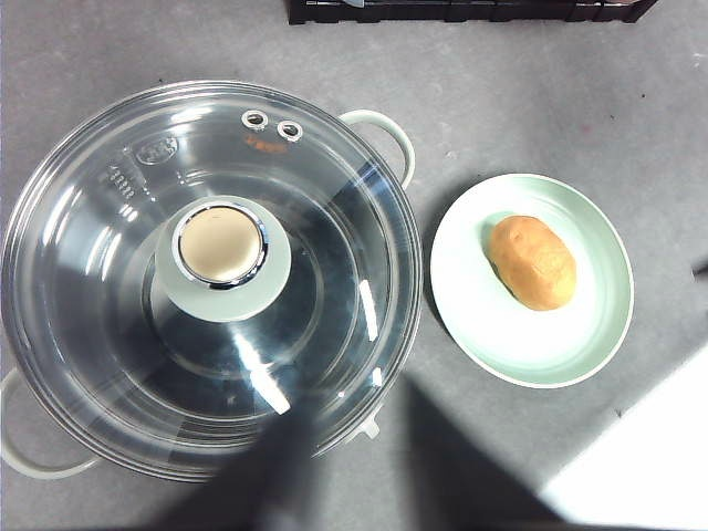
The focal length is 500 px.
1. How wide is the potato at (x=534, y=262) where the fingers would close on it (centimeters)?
about 6.3 cm
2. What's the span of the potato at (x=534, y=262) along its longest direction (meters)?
about 0.092 m
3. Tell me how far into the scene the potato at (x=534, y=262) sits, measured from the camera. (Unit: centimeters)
about 44.2 cm
